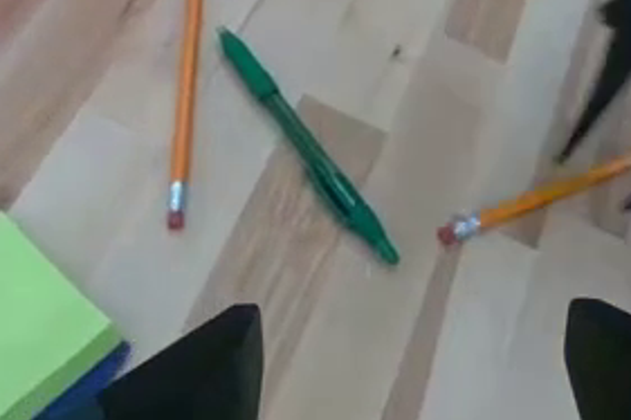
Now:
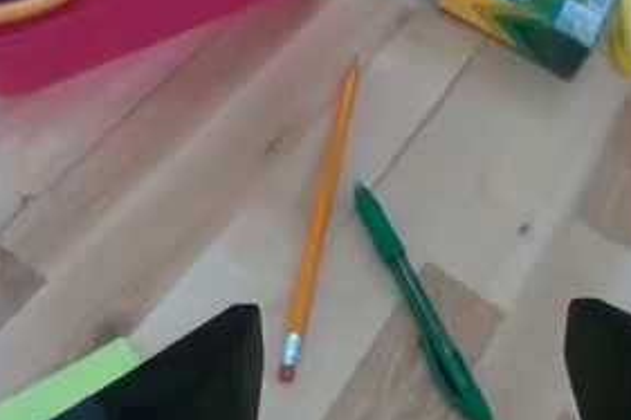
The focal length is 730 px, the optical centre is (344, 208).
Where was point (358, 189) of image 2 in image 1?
[224, 35]
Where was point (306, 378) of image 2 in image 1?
[196, 222]
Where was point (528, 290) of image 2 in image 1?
[406, 109]
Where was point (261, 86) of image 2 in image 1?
out of view
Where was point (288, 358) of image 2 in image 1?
[174, 205]
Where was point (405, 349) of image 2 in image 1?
[291, 180]
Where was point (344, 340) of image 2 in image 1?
[229, 181]
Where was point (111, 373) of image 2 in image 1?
out of view
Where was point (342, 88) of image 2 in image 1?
out of view
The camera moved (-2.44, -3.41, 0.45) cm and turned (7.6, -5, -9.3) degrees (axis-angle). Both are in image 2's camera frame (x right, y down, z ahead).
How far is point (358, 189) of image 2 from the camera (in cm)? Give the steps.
In image 1: (224, 35)
Lens distortion: small
Corrected for the turn = (224, 35) rotated by (-7.6, 5, 9.3) degrees = (311, 124)
Parallax in y = 124 − 189 = -65 px
Pixels from centre = 124 − 208 = -84 px
Depth = (focal length × move down − pixels from centre × move ahead) / parallax = (730 × (-3.41) − (-84) × 0.45) / (-65) = (-2489.3 − (-37.8)) / (-65) = -2451.5 / (-65) = 37.7 cm
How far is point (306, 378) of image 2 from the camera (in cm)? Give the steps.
In image 1: (196, 222)
Lens distortion: small
Corrected for the turn = (196, 222) rotated by (-7.6, 5, 9.3) degrees = (252, 299)
Parallax in y = 299 − 378 = -79 px
Pixels from centre = 299 − 208 = 91 px
Depth = (focal length × move down − pixels from centre × move ahead) / parallax = (730 × (-3.41) − 91 × 0.45) / (-79) = (-2489.3 − 40.95) / (-79) = -2530.25 / (-79) = 32.0 cm
